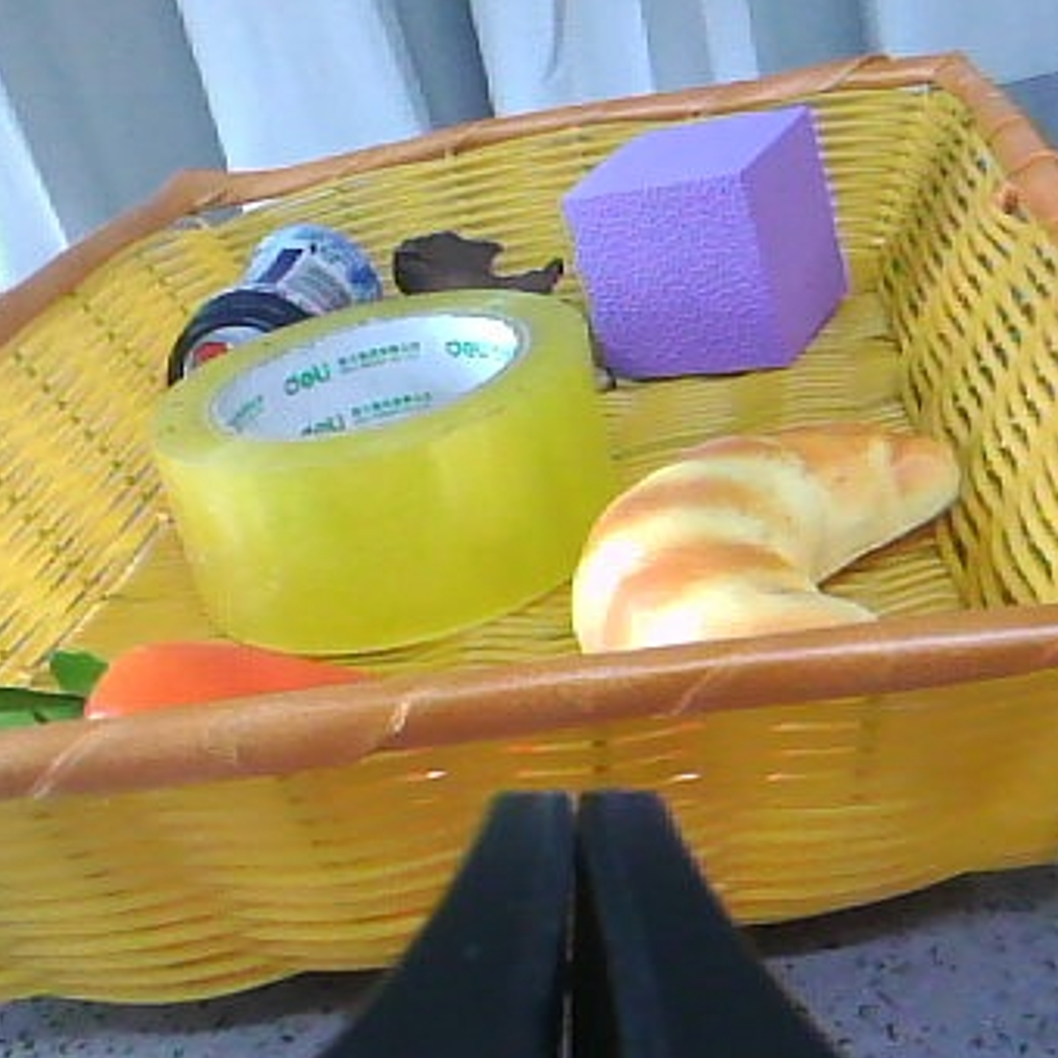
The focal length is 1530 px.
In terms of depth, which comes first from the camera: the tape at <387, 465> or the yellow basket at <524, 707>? the yellow basket
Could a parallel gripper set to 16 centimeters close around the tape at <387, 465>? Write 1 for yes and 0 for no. 1
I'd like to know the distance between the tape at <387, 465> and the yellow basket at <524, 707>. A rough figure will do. 15 centimeters
